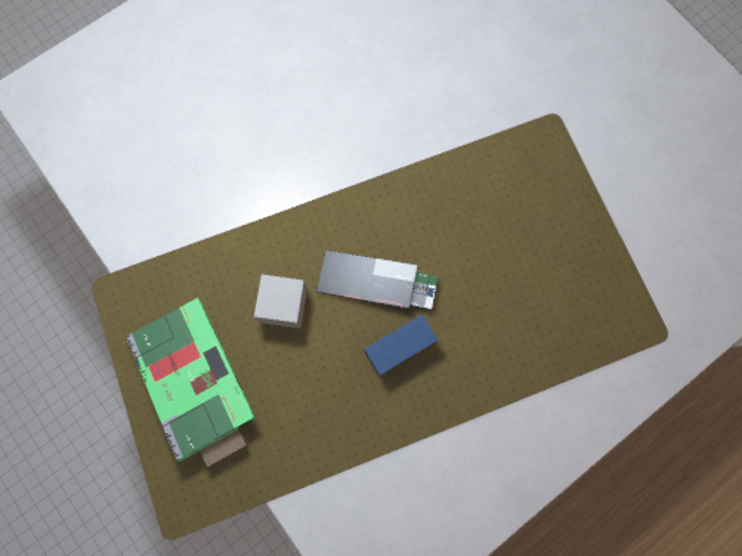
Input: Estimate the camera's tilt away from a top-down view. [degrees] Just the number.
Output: 12
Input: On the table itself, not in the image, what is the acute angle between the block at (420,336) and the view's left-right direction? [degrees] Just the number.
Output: 31
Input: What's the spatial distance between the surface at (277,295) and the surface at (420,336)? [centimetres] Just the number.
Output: 18.7
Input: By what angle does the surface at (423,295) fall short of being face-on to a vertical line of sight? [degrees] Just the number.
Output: 0
